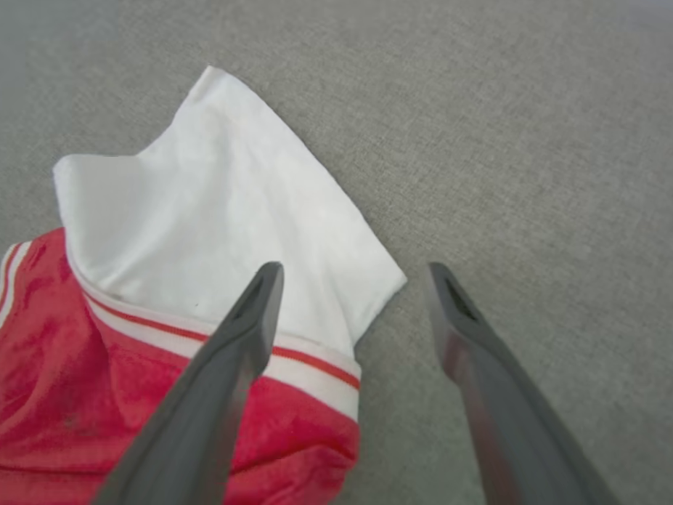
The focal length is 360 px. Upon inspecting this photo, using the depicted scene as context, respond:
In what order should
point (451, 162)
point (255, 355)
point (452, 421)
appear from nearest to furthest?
1. point (255, 355)
2. point (452, 421)
3. point (451, 162)

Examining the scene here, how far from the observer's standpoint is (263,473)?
0.12 metres

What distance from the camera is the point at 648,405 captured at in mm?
122

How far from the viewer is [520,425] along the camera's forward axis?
62 millimetres

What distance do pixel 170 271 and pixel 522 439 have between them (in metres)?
0.13

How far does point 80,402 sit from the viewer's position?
13.6cm

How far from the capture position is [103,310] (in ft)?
0.43

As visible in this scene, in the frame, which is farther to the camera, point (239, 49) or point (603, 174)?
point (239, 49)

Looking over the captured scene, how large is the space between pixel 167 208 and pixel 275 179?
0.151ft

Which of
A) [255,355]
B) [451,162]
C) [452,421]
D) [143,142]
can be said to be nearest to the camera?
[255,355]

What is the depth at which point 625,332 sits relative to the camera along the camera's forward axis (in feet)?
0.42

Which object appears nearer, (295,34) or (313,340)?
(313,340)

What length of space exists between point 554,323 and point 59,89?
10.74 inches

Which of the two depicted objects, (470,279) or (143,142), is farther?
(143,142)

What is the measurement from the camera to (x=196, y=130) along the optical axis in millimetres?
166

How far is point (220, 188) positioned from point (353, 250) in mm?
66

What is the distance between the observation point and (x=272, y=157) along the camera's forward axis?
158mm

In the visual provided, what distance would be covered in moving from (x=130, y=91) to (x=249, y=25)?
0.236 ft

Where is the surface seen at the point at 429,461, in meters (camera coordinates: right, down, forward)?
(0.034, 0.077, 0.127)

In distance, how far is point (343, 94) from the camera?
0.556 ft

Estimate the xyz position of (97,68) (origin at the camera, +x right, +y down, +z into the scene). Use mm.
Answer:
(-132, -101, 194)

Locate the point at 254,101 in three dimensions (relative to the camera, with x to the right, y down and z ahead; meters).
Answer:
(-0.038, -0.071, 0.166)

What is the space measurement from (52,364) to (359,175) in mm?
146
